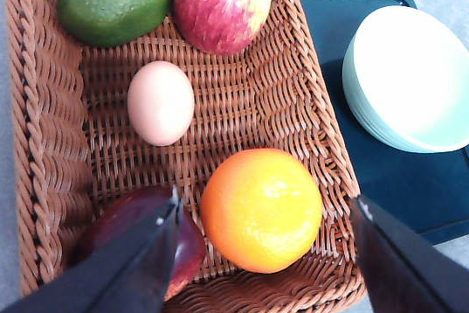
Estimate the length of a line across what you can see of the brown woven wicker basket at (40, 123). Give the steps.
Real span ≈ 19.8 cm
Edge pixels: (13, 122), (330, 104)
Span in pixels = √((330 − 13)² + (122 − 104)²) = 318 px
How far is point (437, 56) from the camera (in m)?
0.402
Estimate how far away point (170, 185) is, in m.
0.281
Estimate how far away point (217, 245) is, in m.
0.245
